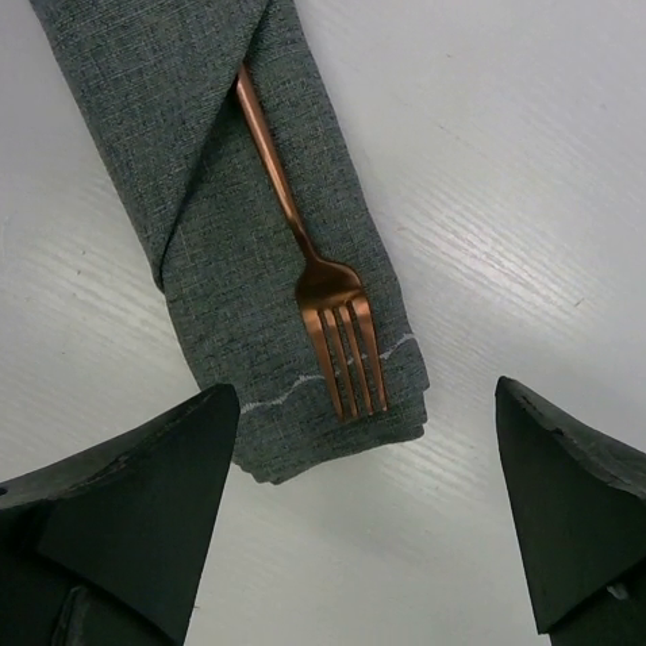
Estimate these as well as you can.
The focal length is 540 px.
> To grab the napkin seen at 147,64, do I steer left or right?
left
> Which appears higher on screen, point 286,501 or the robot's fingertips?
the robot's fingertips
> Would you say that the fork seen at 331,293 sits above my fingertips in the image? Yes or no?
yes
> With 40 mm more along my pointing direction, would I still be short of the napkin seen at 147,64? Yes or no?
yes
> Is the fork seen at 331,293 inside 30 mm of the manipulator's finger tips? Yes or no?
no
